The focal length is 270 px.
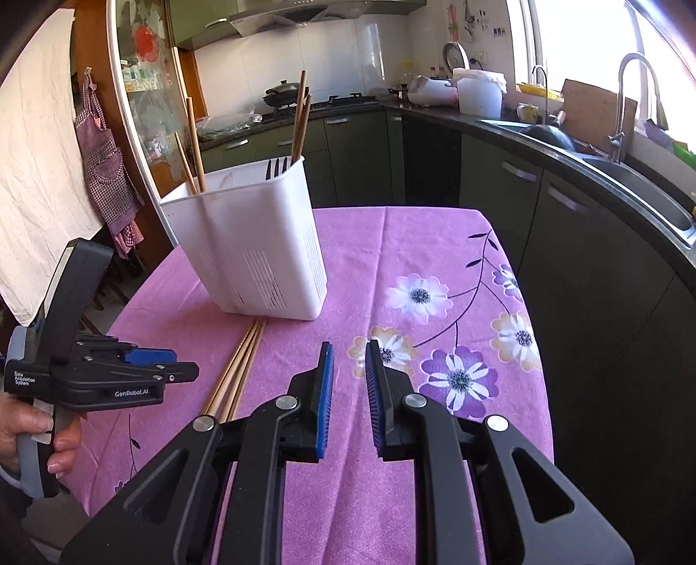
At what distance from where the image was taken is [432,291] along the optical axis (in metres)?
0.285

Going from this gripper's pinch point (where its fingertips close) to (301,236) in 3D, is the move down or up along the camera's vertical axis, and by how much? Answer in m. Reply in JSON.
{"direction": "up", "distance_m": 0.078}

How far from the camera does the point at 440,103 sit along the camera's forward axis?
1.072 meters

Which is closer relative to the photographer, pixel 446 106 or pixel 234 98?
pixel 446 106

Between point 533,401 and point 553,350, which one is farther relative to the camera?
point 553,350

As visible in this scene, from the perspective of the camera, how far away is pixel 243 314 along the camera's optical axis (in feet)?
0.977

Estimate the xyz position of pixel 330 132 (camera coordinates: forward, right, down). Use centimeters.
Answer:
(147.9, -9.2, -96.4)

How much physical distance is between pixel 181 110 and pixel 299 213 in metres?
1.853

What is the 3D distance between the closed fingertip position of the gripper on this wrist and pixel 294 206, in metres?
0.127

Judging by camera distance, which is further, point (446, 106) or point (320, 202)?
point (320, 202)

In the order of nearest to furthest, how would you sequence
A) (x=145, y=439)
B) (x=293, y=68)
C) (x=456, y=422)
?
(x=456, y=422) < (x=145, y=439) < (x=293, y=68)

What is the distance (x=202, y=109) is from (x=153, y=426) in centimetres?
223.6

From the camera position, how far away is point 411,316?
26.5 centimetres

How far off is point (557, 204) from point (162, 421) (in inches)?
30.91

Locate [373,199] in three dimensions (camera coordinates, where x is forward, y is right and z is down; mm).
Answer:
(1861, 198, -633)

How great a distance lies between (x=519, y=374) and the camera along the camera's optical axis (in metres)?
0.194

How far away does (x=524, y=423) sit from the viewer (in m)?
0.161

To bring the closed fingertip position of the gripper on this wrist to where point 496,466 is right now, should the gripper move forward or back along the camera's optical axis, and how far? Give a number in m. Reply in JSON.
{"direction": "back", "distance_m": 0.079}

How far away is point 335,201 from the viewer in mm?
1822

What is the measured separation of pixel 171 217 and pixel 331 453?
0.812 ft

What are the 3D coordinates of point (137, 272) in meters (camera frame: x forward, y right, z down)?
(1.819, -1.819, -0.127)

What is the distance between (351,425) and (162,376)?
14.6 centimetres

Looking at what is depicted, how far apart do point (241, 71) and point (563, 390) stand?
2569 millimetres

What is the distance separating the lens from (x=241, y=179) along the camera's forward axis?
0.232 metres

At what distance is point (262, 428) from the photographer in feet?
0.219

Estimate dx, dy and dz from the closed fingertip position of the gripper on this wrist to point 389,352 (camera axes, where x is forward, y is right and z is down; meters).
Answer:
(0.108, 0.039, 0.023)

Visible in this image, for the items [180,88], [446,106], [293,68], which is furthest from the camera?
[293,68]
